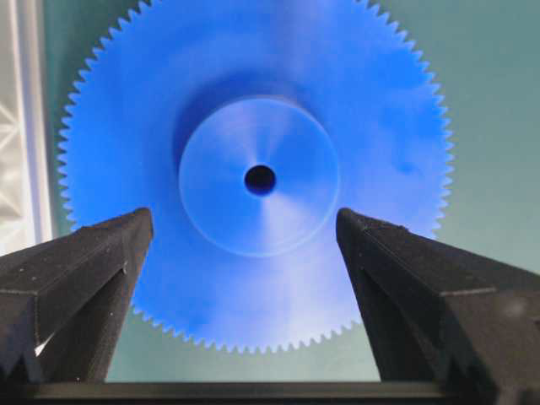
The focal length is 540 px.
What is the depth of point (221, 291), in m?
0.220
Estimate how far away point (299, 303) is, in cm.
22.3
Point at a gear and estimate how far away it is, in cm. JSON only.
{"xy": [254, 177], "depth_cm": 20.5}
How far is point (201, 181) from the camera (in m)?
0.200
